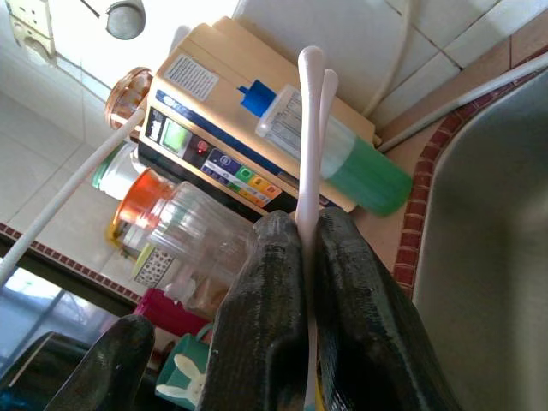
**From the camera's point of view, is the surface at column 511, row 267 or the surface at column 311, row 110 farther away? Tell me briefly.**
It would be the surface at column 511, row 267.

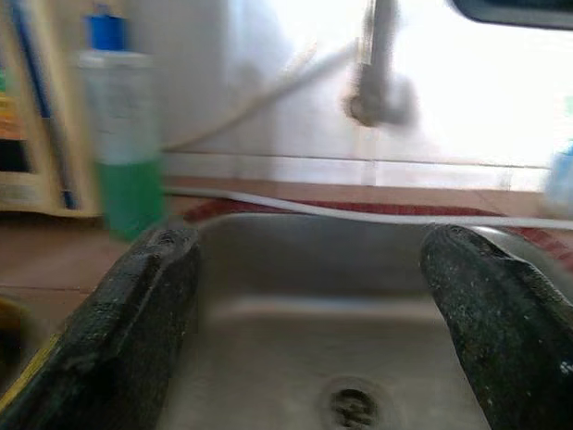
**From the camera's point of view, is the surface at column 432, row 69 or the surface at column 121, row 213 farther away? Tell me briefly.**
It would be the surface at column 432, row 69.

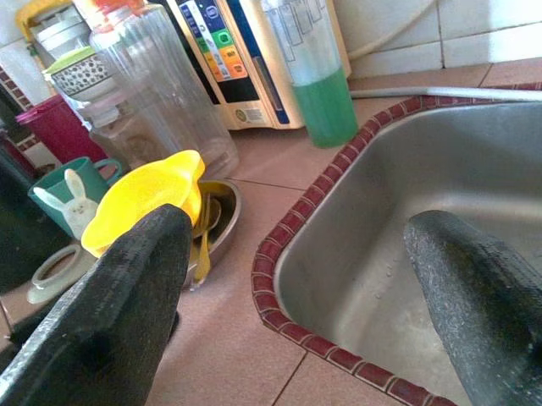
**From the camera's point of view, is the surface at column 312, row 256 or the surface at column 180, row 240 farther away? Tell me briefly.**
It would be the surface at column 312, row 256.

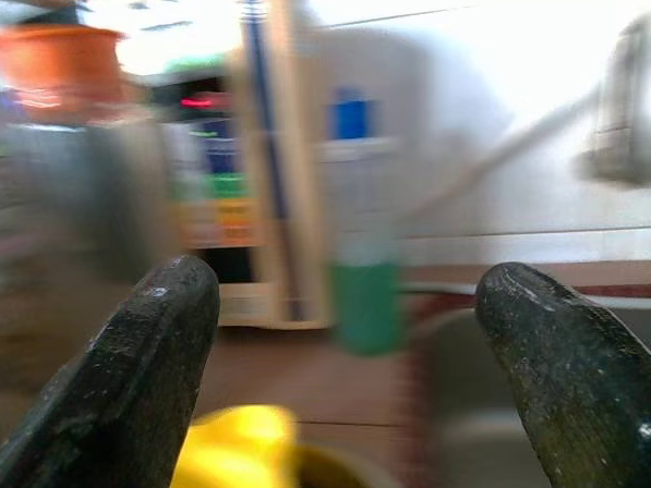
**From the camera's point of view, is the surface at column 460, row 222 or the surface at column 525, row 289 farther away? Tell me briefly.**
It would be the surface at column 460, row 222.

